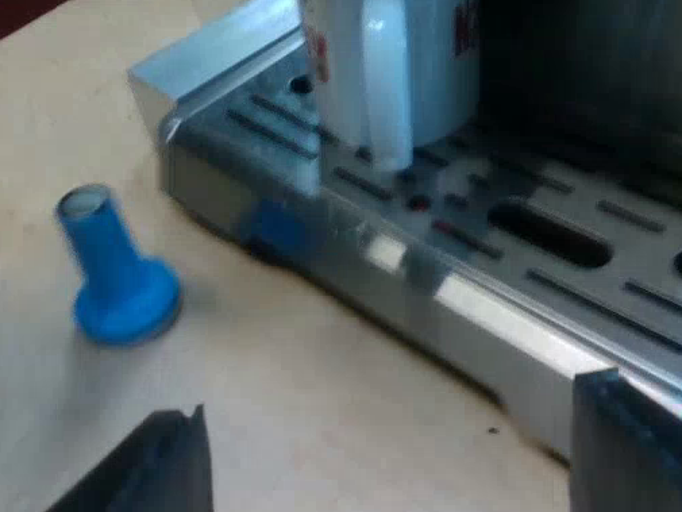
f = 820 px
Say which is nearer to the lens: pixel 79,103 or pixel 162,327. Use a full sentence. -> In this photo, of pixel 79,103 and pixel 162,327, the one closer to the camera is pixel 162,327.
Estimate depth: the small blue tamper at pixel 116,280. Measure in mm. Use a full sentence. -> The small blue tamper at pixel 116,280 sits 385 mm from the camera.
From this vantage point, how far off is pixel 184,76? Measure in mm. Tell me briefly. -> Pixel 184,76 appears at a camera distance of 464 mm.
